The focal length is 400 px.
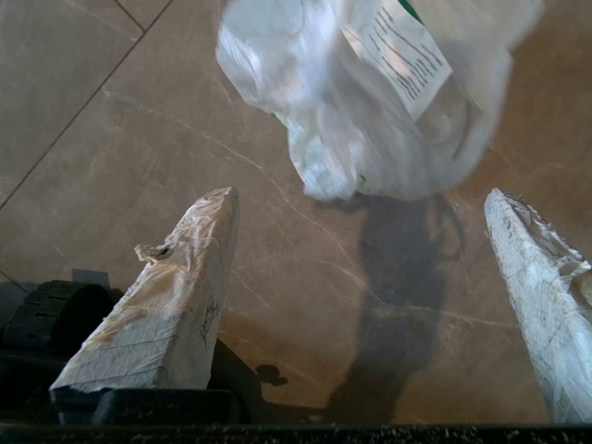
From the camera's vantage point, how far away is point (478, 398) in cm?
60.3

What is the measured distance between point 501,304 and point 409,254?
0.508 ft

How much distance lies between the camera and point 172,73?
500 mm

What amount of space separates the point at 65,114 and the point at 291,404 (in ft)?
1.749

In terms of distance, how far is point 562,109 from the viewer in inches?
17.82

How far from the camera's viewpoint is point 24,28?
50.7 centimetres

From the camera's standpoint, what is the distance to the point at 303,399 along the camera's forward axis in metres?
0.643

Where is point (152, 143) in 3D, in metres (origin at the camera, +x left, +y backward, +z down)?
(0.185, -0.532, -0.101)

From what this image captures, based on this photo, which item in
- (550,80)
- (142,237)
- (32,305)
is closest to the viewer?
(550,80)

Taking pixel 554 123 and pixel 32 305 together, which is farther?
pixel 32 305

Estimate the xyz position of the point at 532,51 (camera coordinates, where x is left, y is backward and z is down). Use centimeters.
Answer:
(-27.3, -43.8, -19.8)

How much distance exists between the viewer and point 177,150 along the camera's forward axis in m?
0.530

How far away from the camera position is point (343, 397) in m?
0.631

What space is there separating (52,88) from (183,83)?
0.169 metres

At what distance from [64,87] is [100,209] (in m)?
0.161

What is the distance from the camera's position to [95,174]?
21.88 inches

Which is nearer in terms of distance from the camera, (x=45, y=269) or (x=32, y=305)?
(x=32, y=305)

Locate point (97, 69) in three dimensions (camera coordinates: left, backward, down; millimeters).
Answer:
(243, -511, -187)

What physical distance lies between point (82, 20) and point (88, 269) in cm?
33.2

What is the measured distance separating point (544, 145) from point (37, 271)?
72.1cm

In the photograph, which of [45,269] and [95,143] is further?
[45,269]

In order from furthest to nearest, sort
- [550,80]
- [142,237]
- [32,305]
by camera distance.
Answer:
[142,237] → [32,305] → [550,80]

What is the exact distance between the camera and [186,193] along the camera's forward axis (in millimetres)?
548
